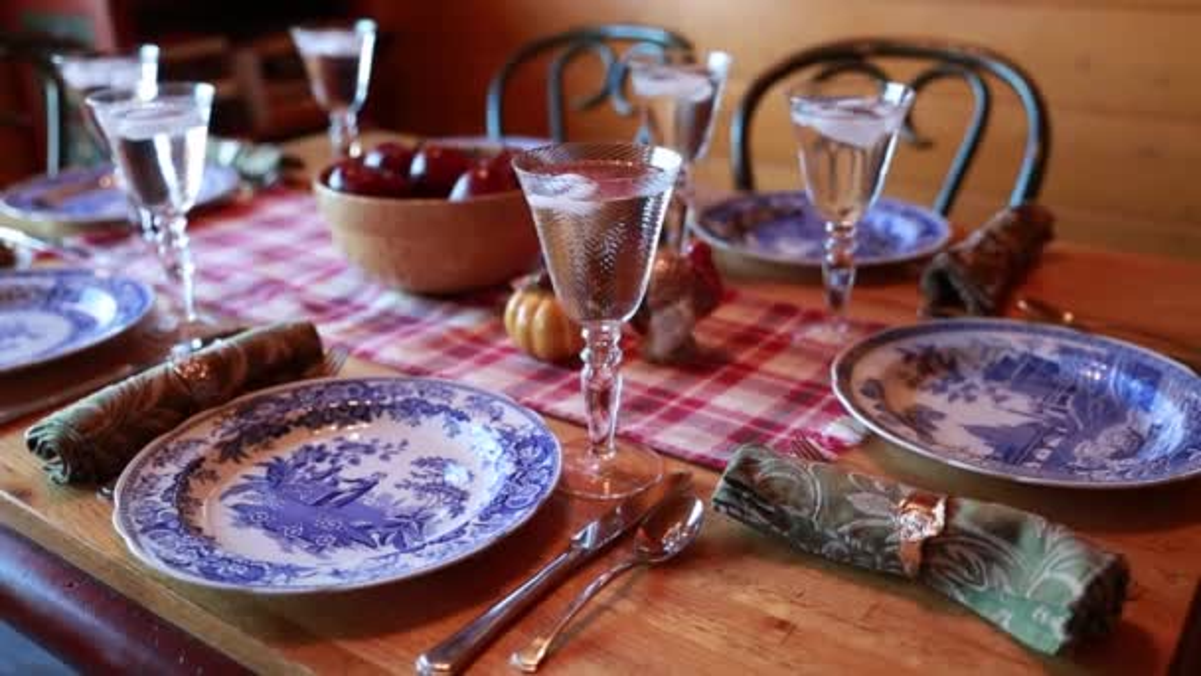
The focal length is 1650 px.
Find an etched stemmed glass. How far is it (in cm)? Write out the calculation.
Position in the image: (601, 281)
Opposite edges: (593, 143), (609, 499)
Size in the image = √((609 - 593)² + (499 - 143)²) = 356 px
Real size ≈ 20.7 cm
Depth = focal length · real size / size in the image = 1650 · 20.7 / 356 = 95.9 cm
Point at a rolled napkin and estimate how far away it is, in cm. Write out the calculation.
Position in the image: (935, 544)
Opposite edges: (721, 477), (1120, 607)
Size in the image = √((1120 - 721)² + (607 - 477)²) = 420 px
Real size ≈ 22.4 cm
Depth = focal length · real size / size in the image = 1650 · 22.4 / 420 = 88.0 cm
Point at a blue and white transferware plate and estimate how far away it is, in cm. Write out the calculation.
Position in the image: (334, 485)
Opposite edges: (113, 516), (556, 453)
Size in the image = √((556 - 113)² + (516 - 453)²) = 447 px
Real size ≈ 26.4 cm
Depth = focal length · real size / size in the image = 1650 · 26.4 / 447 = 97.4 cm
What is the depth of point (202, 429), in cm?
102.1
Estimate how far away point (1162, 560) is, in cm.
90.9
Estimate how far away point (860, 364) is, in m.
1.103
